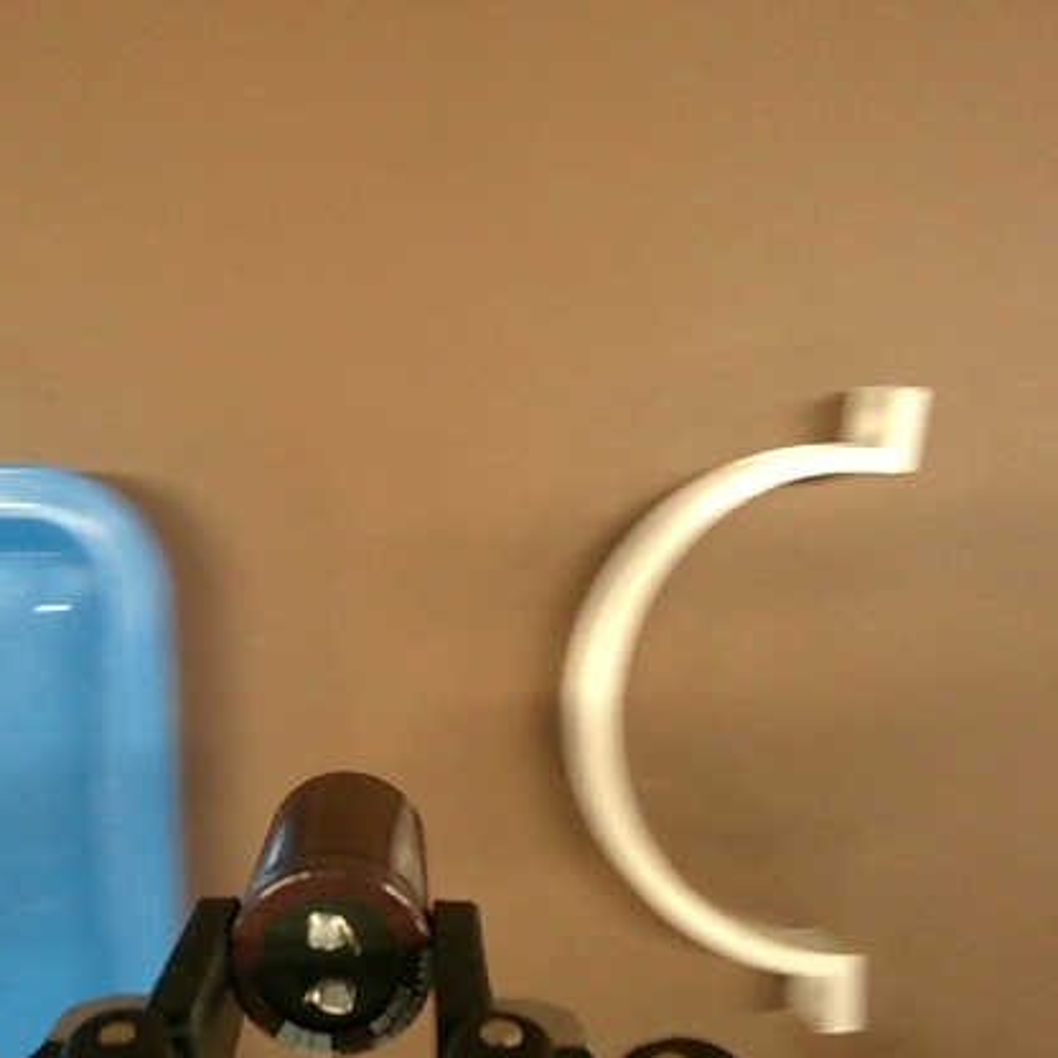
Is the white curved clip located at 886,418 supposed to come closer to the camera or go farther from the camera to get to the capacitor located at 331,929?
Closer.
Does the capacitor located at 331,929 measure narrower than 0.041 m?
Yes.
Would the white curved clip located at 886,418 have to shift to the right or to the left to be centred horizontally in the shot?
Left.
